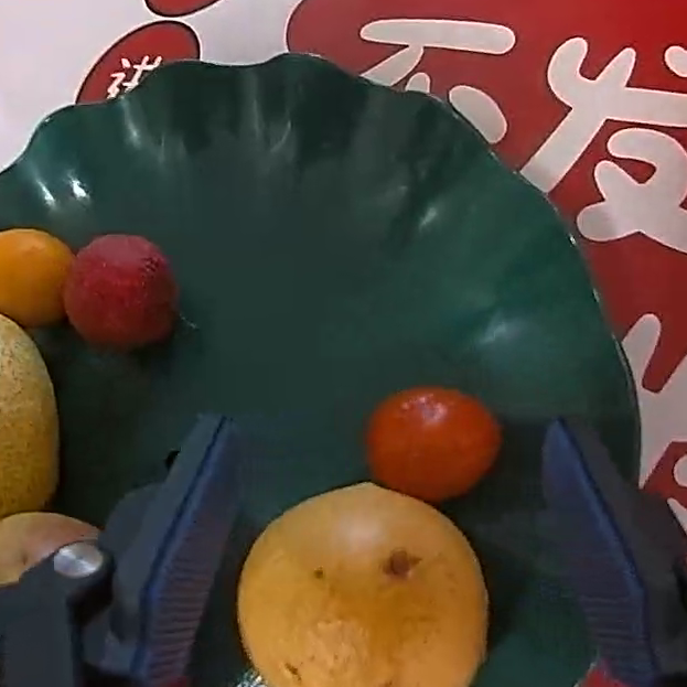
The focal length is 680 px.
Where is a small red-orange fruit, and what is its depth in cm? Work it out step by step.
Location: (431, 443)
Edges: (368, 420), (493, 464)
Apparent size = sqrt((493 - 368)^2 + (464 - 420)^2) = 133 px
True size: about 3.1 cm
Distance from the camera = focal length * true size / apparent size = 680 * 3.1 / 133 = 15.8 cm
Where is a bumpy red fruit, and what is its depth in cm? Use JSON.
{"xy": [120, 291], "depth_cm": 17.2}
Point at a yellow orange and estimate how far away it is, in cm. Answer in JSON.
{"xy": [363, 609], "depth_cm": 11.2}
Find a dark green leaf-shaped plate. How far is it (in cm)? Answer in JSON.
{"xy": [280, 113], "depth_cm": 19.8}
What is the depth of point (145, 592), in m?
0.074
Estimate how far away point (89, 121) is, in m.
0.209
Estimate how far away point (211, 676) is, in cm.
15.2
